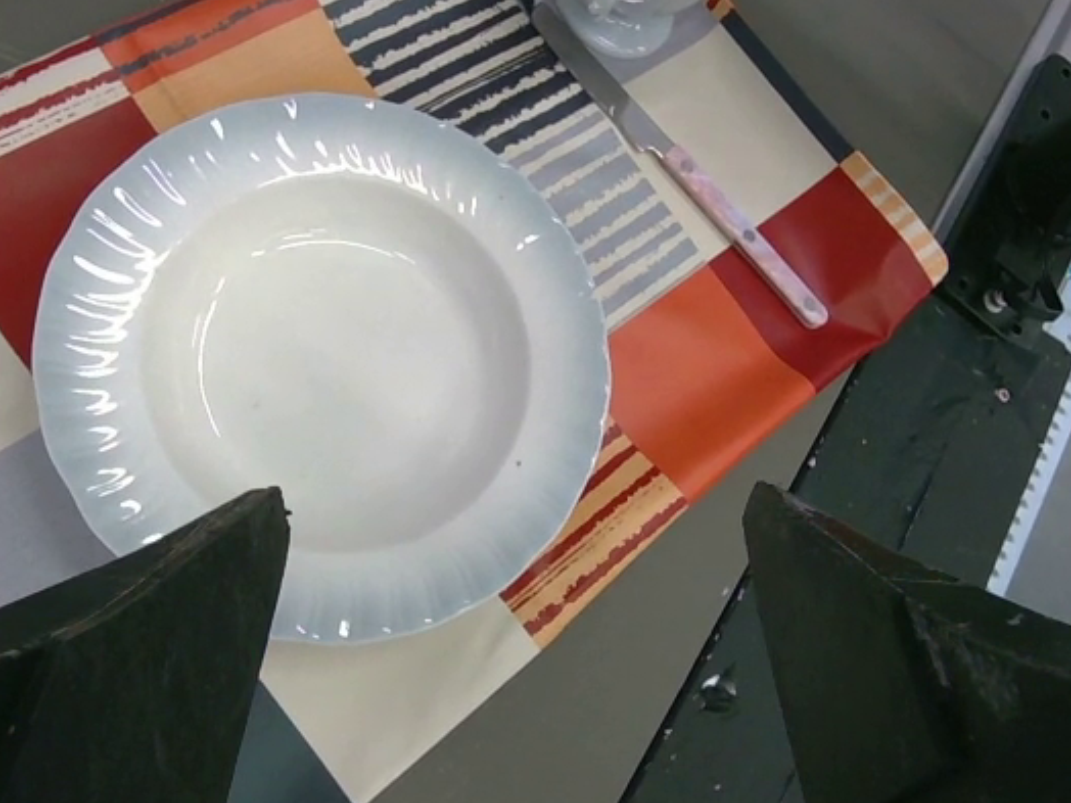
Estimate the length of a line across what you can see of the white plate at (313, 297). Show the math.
Physical size ≈ 20.6 cm
Opposite edges: (71, 228), (576, 493)
Size in pixels = √((576 − 71)² + (493 − 228)²) = 570 px
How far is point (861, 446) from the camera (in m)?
0.401
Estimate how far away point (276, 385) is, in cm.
31.4
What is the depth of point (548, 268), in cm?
32.9
